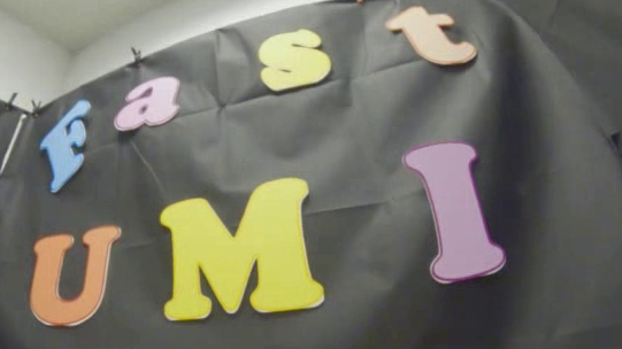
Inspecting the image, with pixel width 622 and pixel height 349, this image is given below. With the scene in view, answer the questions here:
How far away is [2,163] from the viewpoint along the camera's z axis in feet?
3.73

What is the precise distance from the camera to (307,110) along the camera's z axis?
3.000ft

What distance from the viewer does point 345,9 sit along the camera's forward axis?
3.768 ft

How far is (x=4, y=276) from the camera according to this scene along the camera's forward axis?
807 millimetres

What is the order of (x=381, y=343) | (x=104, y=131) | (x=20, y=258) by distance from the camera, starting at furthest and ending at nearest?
1. (x=104, y=131)
2. (x=20, y=258)
3. (x=381, y=343)

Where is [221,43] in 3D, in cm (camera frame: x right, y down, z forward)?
(-25.8, -51.0, 116.8)

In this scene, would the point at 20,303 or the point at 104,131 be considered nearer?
the point at 20,303

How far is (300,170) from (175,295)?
16.04 inches

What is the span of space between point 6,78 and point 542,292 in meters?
2.64

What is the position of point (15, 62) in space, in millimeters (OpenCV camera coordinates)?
(-1750, -1010, 1808)

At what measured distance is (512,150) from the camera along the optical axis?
0.74 m

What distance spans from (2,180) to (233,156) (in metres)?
0.95

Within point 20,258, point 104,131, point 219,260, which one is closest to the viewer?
point 219,260

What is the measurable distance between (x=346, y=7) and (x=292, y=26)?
0.21 metres

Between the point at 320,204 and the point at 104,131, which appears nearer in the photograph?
the point at 320,204

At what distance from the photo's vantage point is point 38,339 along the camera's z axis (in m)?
0.68

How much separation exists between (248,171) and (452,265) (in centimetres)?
48.7

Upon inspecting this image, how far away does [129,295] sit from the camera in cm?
73.3

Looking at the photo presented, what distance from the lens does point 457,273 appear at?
63.7 centimetres

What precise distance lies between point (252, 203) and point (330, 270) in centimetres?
23.6

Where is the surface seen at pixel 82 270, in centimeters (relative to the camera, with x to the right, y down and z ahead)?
(-57.3, 25.0, 79.7)

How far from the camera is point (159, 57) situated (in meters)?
1.25

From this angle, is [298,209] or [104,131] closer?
[298,209]
